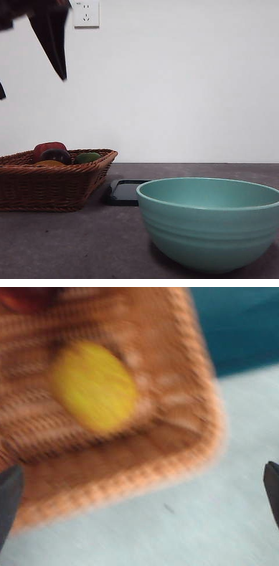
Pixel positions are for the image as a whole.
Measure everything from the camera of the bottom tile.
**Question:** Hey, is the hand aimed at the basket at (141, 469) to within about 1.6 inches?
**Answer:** no

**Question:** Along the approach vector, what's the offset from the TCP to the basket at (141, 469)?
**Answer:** 8.5 centimetres

